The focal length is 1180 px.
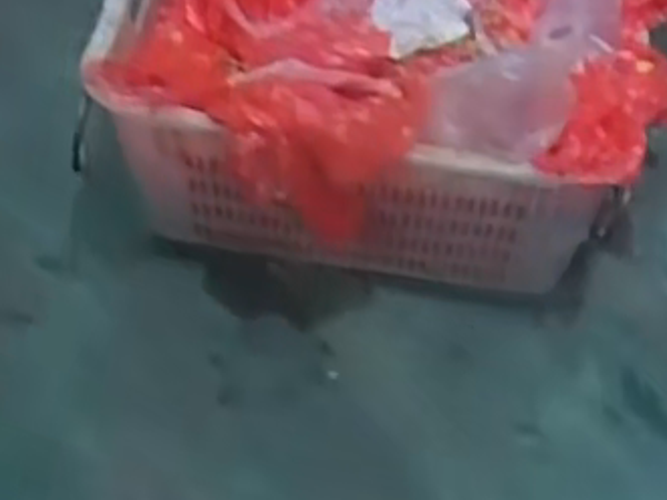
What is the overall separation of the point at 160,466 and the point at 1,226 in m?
0.381

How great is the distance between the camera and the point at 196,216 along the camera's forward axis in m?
1.401

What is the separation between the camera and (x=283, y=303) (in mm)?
1436

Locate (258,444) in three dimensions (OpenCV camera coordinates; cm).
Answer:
(-8.3, 21.8, 133.9)

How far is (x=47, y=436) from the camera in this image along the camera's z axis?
130.4cm

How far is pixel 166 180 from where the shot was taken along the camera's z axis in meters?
1.304

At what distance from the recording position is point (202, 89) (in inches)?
48.01

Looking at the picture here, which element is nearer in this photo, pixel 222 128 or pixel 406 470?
pixel 222 128

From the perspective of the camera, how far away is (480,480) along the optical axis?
1295 millimetres

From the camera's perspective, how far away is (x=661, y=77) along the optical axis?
1223mm

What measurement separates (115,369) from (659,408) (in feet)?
2.043

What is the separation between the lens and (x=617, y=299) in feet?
4.816

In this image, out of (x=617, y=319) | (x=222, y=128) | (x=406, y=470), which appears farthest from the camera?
(x=617, y=319)

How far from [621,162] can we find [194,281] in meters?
0.534

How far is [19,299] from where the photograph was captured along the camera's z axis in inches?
54.42

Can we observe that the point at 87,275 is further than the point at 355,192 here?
Yes

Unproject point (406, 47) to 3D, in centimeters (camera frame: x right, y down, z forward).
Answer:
(8.3, -23.1, 134.8)

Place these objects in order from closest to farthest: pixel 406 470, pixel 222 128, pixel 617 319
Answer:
pixel 222 128, pixel 406 470, pixel 617 319

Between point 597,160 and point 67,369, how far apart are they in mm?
624

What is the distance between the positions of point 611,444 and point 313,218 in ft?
1.372

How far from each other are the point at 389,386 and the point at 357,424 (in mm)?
59

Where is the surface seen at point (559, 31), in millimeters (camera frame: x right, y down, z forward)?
(243, -236, 1261)
